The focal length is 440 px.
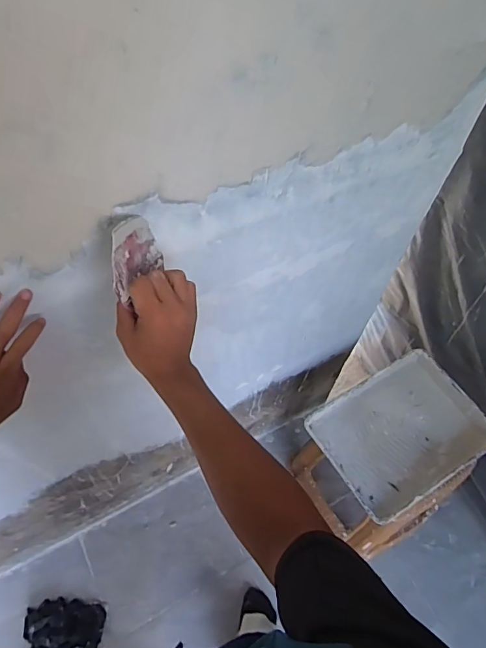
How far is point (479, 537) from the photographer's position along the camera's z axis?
4.142 feet

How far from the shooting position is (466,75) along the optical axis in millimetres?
555

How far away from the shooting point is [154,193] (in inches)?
18.61

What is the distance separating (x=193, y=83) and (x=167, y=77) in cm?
2.7

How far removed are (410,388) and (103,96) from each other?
35.68 inches

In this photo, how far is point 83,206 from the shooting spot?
0.436 meters

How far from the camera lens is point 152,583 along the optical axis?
122.7cm

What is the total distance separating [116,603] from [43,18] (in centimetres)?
132.9

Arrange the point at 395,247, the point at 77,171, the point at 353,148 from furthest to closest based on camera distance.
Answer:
the point at 395,247 → the point at 353,148 → the point at 77,171

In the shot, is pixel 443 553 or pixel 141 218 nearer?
pixel 141 218

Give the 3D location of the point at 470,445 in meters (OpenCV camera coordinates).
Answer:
(0.505, 0.270, 0.973)

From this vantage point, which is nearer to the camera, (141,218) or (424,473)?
(141,218)

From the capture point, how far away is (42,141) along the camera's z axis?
0.370 m

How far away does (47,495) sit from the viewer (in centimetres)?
95.5

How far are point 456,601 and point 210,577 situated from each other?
0.701 meters

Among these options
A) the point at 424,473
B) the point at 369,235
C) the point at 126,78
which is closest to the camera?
the point at 126,78

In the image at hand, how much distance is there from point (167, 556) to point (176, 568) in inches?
1.66

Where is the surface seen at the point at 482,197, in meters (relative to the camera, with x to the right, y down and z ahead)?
(0.435, -0.229, 0.805)

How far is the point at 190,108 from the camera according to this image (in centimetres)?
42.2

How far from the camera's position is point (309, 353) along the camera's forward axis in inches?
41.70

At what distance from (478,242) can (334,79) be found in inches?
21.19

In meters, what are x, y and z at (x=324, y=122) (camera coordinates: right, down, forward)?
(0.093, -0.229, 0.508)

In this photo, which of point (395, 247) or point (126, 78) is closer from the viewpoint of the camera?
point (126, 78)
